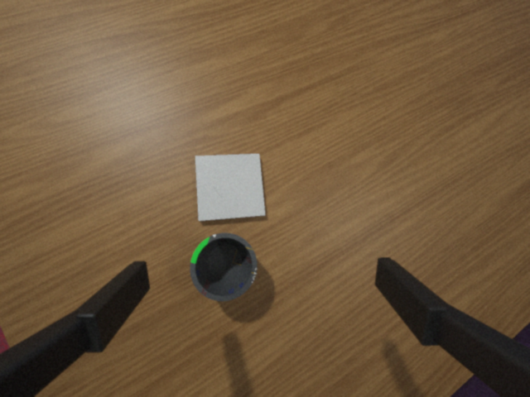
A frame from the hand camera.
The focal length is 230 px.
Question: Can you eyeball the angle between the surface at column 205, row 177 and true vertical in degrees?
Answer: 90 deg

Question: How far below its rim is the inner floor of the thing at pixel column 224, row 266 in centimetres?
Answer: 3.2 centimetres

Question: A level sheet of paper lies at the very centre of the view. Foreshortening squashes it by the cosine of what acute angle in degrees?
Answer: 13 deg

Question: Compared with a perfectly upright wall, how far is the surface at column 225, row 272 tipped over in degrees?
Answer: 90 deg

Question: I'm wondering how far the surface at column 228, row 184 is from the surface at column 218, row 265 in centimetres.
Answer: 6.9 centimetres

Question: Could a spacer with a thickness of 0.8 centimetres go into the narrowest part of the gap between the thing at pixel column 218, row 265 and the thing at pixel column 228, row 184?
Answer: yes

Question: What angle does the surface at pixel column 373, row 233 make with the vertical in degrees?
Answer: 90 deg

